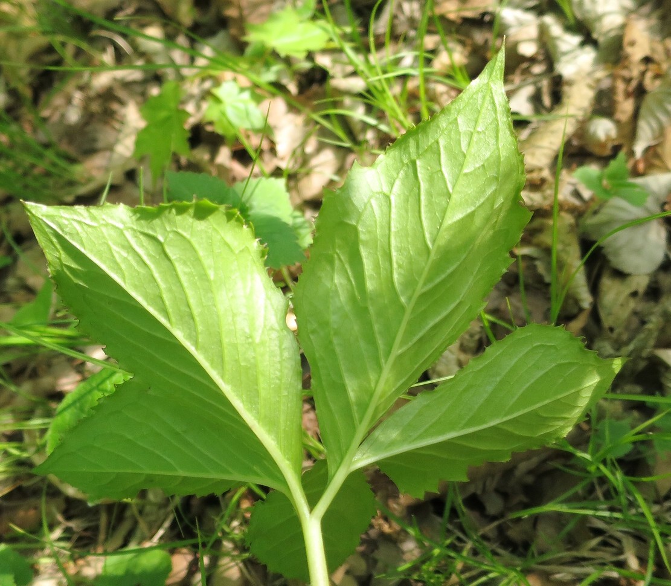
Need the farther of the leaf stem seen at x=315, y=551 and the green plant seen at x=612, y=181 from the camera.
green plant
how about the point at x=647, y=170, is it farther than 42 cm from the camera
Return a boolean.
false
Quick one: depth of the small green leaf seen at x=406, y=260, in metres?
0.188
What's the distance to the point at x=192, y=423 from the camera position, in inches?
7.8
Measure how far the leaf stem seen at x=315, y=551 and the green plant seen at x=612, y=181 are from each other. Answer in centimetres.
20.3
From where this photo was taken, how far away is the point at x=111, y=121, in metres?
0.429
